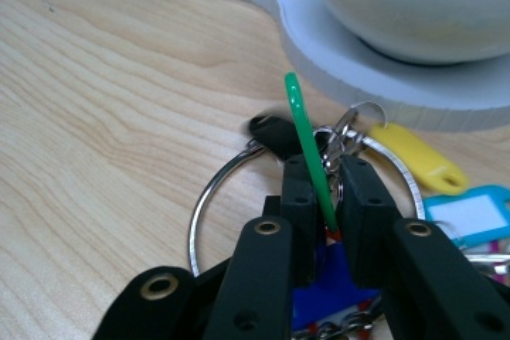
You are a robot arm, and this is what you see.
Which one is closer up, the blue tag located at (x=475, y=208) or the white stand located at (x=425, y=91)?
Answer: the blue tag
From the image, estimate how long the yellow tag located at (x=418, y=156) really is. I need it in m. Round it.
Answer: 0.05 m
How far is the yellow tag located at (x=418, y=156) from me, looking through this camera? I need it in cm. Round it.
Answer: 13 cm
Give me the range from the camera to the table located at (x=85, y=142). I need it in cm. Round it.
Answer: 15 cm
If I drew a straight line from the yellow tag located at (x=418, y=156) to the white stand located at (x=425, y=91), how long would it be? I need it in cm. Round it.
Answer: 3 cm
